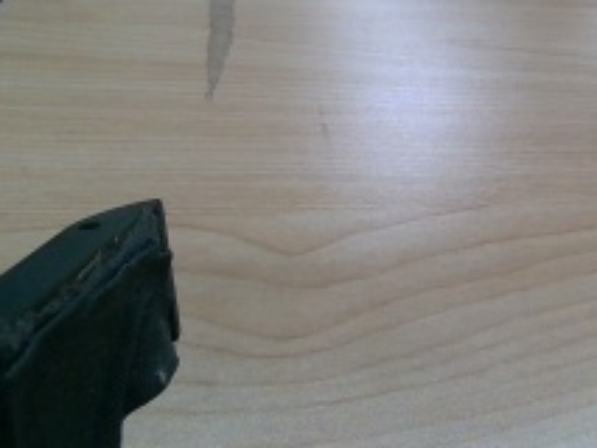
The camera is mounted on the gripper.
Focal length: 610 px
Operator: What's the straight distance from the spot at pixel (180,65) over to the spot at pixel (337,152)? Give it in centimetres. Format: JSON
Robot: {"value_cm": 6.7}
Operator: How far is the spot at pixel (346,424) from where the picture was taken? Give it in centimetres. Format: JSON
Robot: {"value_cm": 12.7}
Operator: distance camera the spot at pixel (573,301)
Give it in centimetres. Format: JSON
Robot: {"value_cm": 14.9}
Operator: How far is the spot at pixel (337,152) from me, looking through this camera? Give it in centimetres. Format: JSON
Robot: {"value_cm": 18.7}
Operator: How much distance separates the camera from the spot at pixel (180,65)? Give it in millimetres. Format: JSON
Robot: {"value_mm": 216}
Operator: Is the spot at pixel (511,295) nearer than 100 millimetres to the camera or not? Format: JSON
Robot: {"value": false}
